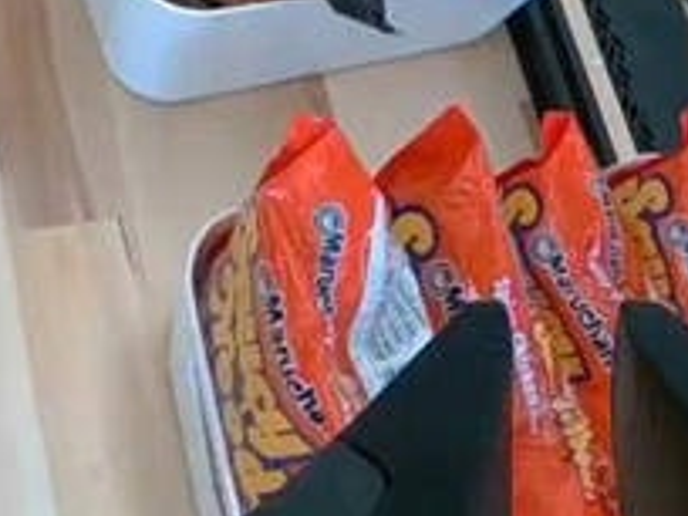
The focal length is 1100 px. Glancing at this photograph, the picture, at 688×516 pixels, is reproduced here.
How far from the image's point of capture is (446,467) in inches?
2.84

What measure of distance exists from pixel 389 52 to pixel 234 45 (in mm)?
83

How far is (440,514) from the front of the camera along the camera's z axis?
0.07 metres

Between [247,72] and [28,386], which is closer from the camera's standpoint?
[28,386]

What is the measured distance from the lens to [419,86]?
474 mm

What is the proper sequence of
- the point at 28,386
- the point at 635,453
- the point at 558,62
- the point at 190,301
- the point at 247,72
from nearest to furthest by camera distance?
the point at 635,453
the point at 190,301
the point at 28,386
the point at 247,72
the point at 558,62

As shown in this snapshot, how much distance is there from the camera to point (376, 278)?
0.937 ft

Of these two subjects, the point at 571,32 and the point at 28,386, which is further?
the point at 571,32

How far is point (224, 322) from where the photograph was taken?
30.8 cm

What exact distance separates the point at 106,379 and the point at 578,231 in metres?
0.17

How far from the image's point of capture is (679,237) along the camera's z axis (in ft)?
1.19

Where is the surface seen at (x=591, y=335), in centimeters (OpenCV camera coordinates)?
(8.0, 2.5, 34.8)

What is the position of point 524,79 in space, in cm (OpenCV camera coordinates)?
(8.4, -8.2, 49.2)

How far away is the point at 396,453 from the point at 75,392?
0.33 m

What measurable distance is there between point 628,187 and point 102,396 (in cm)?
19.6

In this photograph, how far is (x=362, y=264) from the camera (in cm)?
28.2

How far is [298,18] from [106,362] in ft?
0.46

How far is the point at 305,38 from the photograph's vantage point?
0.42 metres

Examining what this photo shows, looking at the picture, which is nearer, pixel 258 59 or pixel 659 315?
pixel 659 315

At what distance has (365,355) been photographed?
278 millimetres

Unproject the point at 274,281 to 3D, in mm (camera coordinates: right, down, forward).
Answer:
(-16, 5, 274)

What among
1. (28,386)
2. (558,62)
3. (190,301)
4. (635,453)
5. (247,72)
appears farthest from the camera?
(558,62)
